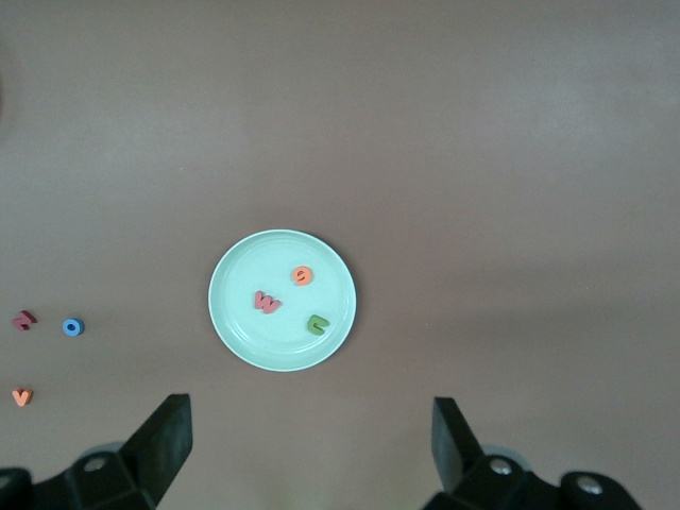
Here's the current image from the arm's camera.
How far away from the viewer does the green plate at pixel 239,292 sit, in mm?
572 millimetres
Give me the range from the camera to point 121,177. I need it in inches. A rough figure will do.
22 inches
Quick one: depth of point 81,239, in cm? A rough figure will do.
57 centimetres
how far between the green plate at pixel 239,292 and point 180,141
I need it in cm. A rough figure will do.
22 centimetres
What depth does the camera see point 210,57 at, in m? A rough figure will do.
0.53 metres
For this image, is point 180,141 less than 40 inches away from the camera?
Yep
